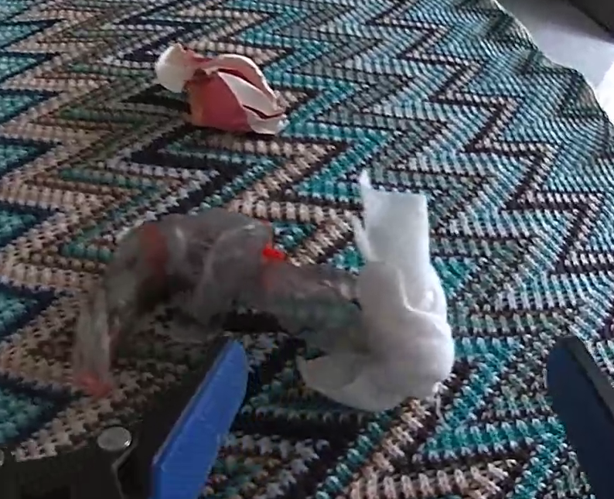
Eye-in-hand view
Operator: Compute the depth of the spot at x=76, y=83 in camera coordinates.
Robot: 9.2 inches
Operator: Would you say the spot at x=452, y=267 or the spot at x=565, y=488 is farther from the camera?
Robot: The spot at x=452, y=267
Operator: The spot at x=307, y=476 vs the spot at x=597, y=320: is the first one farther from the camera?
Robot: No
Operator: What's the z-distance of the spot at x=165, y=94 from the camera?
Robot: 9.3 inches
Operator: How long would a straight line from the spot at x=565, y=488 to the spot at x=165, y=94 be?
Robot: 10.2 inches
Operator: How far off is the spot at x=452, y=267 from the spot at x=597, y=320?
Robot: 2.9 inches
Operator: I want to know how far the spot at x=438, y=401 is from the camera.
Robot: 6.4 inches
